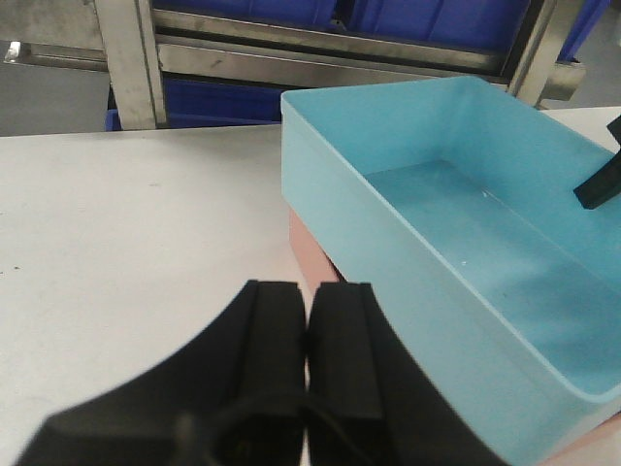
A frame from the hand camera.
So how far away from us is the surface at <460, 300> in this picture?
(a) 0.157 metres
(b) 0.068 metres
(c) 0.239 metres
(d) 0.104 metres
(c)
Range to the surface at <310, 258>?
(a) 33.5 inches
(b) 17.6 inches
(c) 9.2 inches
(b)
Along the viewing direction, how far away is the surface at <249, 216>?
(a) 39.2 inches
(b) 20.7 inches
(b)
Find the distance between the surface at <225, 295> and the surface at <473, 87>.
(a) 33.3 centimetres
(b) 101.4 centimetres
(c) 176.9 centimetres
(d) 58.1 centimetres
(a)
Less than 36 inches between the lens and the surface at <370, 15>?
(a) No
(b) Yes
(b)
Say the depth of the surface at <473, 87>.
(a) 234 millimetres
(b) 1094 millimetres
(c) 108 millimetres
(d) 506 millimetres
(d)
